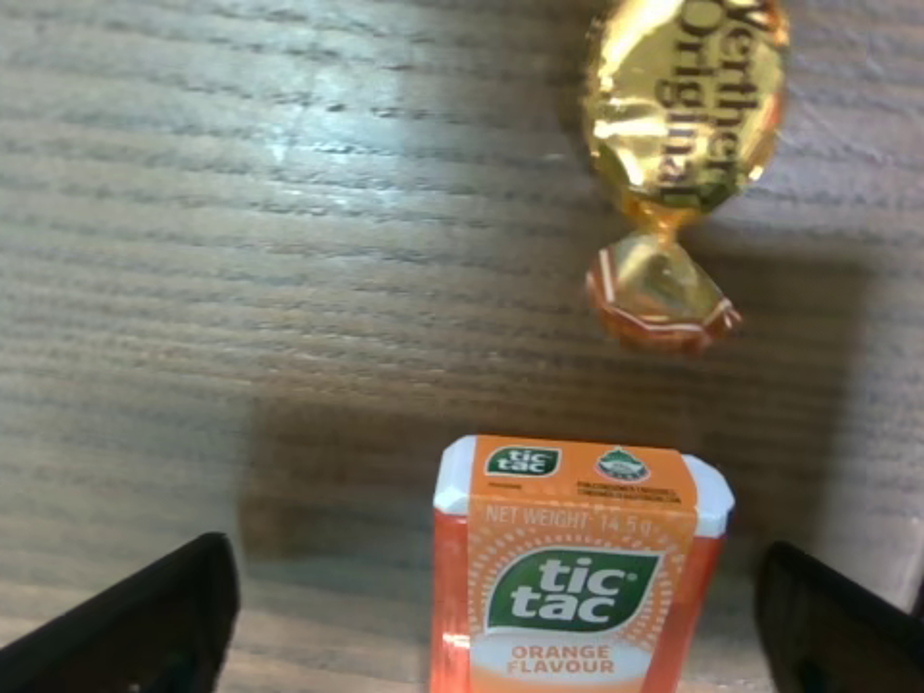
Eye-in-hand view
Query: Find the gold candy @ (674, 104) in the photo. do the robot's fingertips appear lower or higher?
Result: In the photo, the robot's fingertips appear lower than the gold candy @ (674, 104).
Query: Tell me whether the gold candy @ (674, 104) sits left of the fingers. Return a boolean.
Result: False
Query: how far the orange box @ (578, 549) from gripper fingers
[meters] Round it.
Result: Looks like 0.02 meters.
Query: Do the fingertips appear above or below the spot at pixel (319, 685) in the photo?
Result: In the photo, the fingertips are above the spot at pixel (319, 685).
